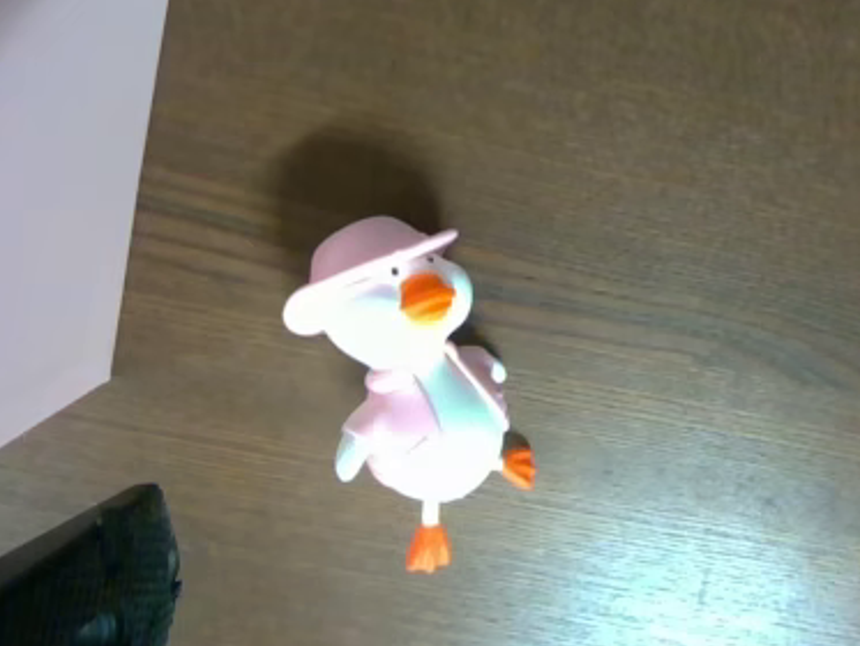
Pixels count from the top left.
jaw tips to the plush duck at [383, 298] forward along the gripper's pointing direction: 14.5 cm.
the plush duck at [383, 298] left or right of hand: Left.
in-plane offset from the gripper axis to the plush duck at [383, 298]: Left 5.0 cm; down 4.4 cm.
